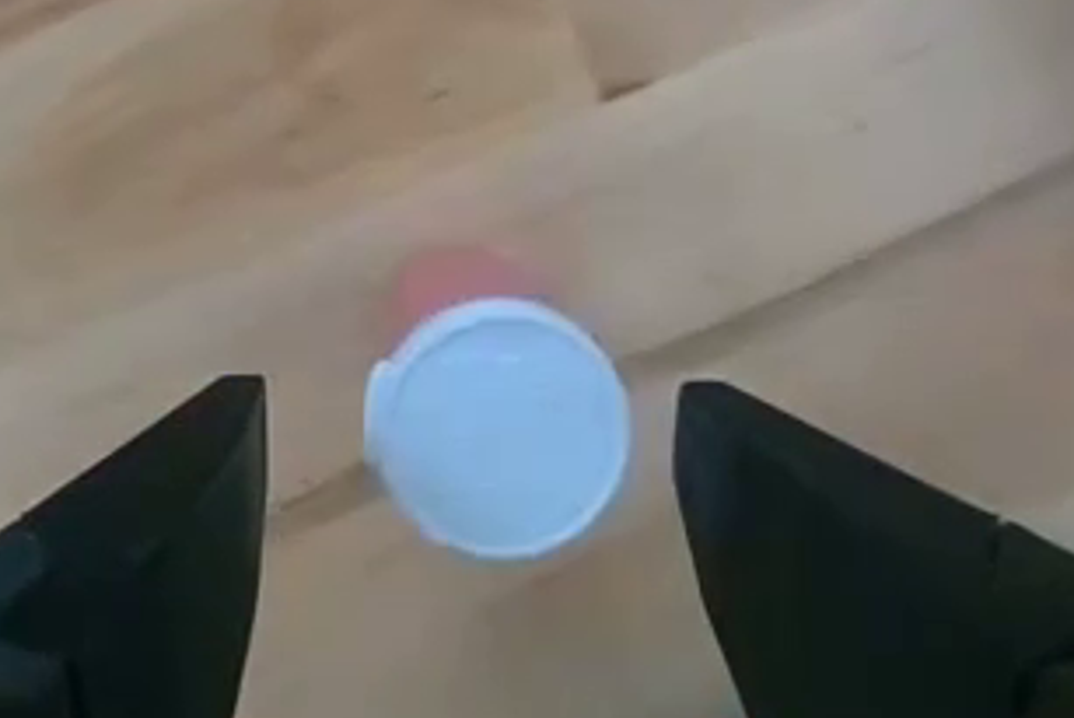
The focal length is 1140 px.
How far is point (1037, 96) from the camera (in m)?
0.171
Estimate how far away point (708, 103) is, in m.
0.172
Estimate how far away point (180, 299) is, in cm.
17.5
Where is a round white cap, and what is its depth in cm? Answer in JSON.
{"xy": [491, 397], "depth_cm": 11.2}
